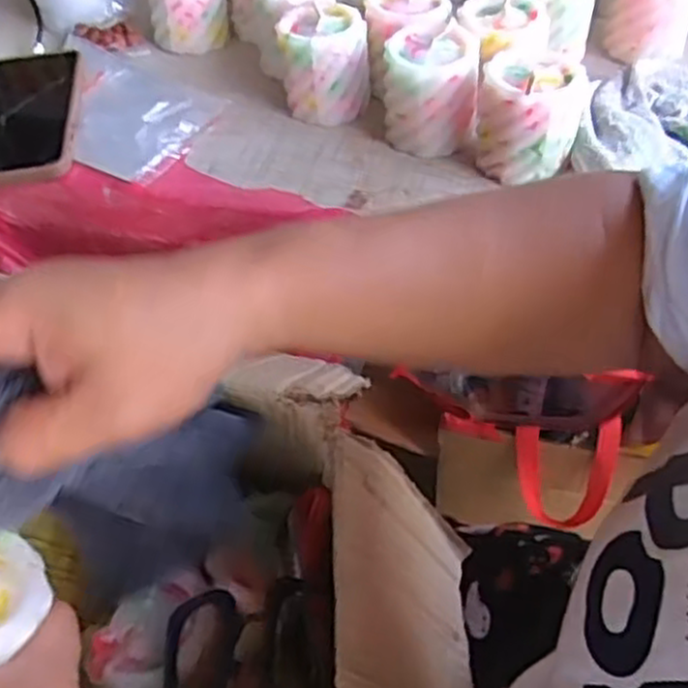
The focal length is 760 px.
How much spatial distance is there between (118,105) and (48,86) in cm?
6.7

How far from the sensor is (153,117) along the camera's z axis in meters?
0.591

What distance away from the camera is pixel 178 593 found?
1.395 feet

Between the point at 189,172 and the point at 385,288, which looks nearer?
the point at 385,288

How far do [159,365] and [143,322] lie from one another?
0.015m

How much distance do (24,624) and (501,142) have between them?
0.398m

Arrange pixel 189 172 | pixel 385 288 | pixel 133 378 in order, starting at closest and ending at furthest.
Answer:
pixel 133 378
pixel 385 288
pixel 189 172

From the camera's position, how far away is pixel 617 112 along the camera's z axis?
538 mm

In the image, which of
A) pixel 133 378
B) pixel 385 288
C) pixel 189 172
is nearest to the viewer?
pixel 133 378

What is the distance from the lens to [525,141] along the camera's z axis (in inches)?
19.82

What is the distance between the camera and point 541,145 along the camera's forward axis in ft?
1.645

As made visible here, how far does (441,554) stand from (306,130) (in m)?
0.331

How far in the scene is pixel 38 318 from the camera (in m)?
0.244

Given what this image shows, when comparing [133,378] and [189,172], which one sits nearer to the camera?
[133,378]

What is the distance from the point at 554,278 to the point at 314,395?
14.7cm

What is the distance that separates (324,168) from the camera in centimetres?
55.9

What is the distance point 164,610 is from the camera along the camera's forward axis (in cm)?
41.6

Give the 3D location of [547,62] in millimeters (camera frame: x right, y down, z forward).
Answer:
(142, -197, 509)

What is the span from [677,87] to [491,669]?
0.465 m

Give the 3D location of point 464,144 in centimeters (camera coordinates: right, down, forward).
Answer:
(9.1, -15.1, 55.6)

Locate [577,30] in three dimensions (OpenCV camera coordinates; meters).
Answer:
(0.192, -0.258, 0.597)

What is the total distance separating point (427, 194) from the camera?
0.537 meters

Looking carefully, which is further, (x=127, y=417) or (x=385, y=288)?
(x=385, y=288)
